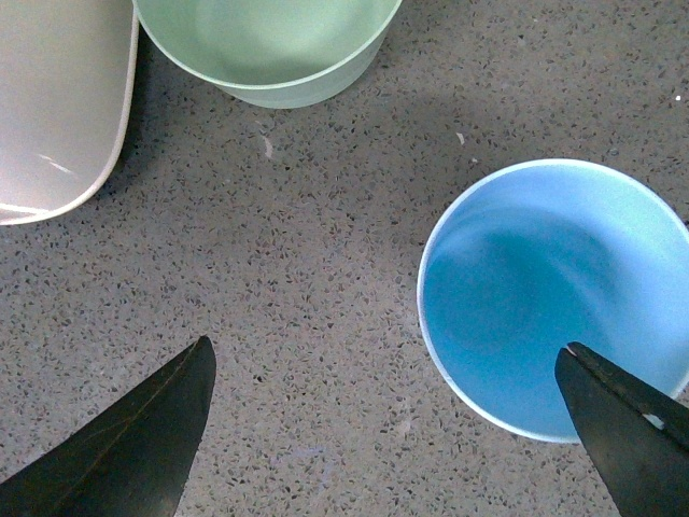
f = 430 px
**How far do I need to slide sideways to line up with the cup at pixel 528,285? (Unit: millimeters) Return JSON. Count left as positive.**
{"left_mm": -75}

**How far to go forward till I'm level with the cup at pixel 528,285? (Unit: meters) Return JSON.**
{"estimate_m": 0.086}

